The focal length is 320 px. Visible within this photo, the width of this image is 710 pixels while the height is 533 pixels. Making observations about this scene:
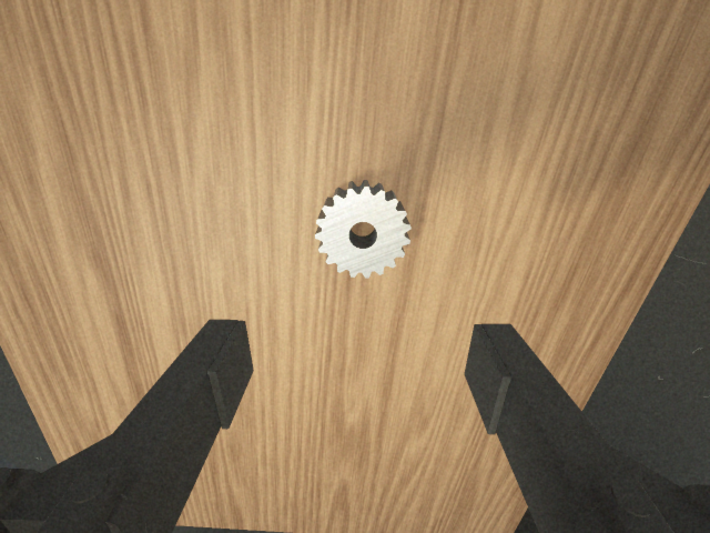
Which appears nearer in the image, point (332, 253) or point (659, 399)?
point (332, 253)

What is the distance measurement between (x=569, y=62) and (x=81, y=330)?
1.067 ft

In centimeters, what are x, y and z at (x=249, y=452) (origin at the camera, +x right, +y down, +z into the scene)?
(-9.0, 15.8, 26.9)

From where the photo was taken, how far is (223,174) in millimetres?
171

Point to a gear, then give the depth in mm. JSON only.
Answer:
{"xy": [368, 245], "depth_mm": 169}

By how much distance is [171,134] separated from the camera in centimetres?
16.3

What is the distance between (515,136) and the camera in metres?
0.161

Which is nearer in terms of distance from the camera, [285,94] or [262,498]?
[285,94]

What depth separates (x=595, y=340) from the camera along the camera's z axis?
215mm

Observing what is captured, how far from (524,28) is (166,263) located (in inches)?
8.82

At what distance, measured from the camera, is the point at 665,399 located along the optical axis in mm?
239

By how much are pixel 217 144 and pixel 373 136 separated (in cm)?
8.1

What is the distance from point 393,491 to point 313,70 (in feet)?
1.096

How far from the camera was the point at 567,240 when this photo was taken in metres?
0.185

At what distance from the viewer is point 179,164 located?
169 mm

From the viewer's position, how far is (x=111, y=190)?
6.89 inches

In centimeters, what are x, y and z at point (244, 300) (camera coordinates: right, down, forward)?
(-7.1, 2.2, 20.5)
